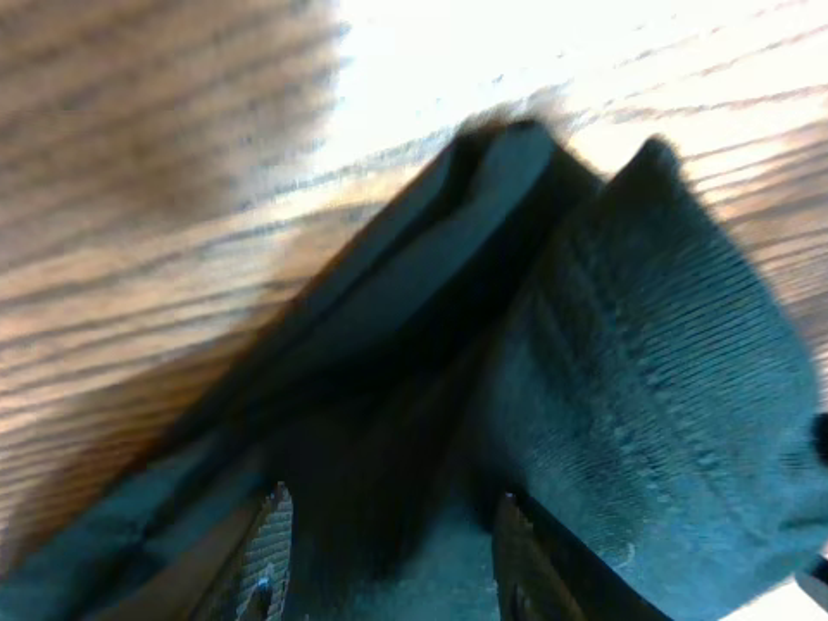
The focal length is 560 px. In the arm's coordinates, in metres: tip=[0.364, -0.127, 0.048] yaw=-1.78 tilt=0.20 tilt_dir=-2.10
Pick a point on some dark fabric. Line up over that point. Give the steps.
Dark fabric: at (539, 345)
Where the gripper would land: (355, 353)
Gap right in the picture ≈ 0.029 m
Gap up in the picture ≈ 0.021 m
Picture right, in the arm's axes = (cos(yaw), sin(yaw)) = (cos(-1.78), sin(-1.78)) = (-0.208, -0.978)
Picture up, in the arm's axes = (-sin(yaw), cos(yaw)) = (0.978, -0.208)
Move = gap right × picture right + gap up × picture up = 0.029 × (-0.208, -0.978) + 0.021 × (0.978, -0.208) = (0.015, -0.033) m
Target = tip + move = (0.364, -0.127) + (0.015, -0.033) = (0.379, -0.160) m
Distance to move = √(0.015² + (-0.033)²) = 0.036 m
Lined up before moving (within 0.02 m)? 0.036 ≥ 0.02, so no
